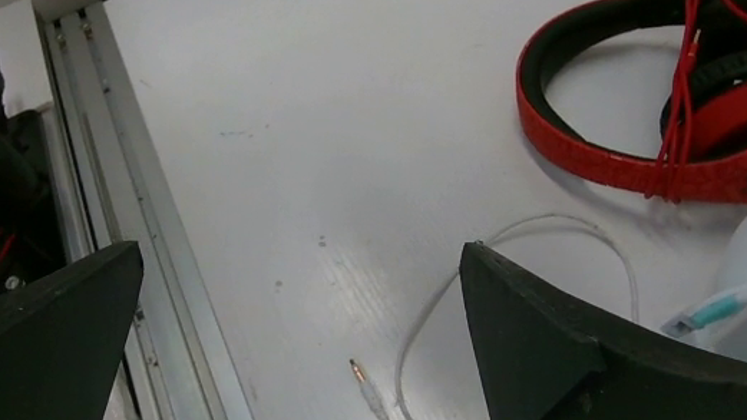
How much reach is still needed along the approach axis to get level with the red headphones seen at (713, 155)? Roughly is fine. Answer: About 13 centimetres.
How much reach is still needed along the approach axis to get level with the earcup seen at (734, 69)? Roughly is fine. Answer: About 16 centimetres.
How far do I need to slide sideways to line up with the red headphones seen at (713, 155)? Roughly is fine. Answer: Maybe 22 centimetres to the right.
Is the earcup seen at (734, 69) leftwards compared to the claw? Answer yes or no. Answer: No.
